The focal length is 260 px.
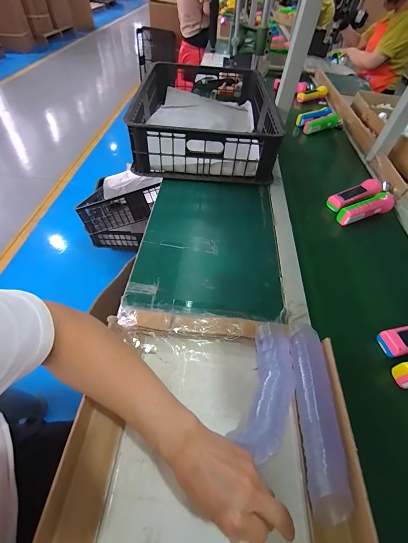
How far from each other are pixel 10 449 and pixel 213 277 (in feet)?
1.267

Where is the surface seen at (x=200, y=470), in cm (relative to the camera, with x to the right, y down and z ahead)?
(-0.3, 19.5, 25.4)

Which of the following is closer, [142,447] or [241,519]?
[241,519]

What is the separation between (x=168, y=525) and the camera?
0.292 metres

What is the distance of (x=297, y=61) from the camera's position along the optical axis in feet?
2.301

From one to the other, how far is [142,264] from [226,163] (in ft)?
1.223

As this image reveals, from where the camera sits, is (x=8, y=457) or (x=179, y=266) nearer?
(x=8, y=457)

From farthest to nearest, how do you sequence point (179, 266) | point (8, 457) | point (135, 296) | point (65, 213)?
point (65, 213) → point (179, 266) → point (135, 296) → point (8, 457)

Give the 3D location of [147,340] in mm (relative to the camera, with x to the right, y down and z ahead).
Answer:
(-92, 113, 424)

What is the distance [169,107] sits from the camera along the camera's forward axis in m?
1.037

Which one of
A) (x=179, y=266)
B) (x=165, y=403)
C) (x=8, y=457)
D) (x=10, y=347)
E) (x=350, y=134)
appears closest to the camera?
(x=10, y=347)

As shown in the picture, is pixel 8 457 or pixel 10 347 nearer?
pixel 10 347

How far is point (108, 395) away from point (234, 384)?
0.187 metres

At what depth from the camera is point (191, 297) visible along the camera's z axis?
1.572 feet

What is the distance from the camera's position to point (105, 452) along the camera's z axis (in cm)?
32.3

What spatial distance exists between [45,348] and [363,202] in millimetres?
738

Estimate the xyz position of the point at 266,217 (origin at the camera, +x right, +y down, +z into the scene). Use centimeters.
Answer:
(15.5, -13.6, 65.0)

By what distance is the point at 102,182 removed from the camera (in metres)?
1.487

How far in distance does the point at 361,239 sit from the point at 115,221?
42.53 inches

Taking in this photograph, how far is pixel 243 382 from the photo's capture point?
15.34 inches

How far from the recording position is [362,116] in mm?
1050

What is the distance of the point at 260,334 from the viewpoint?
0.406 metres

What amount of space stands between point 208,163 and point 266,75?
116.9cm
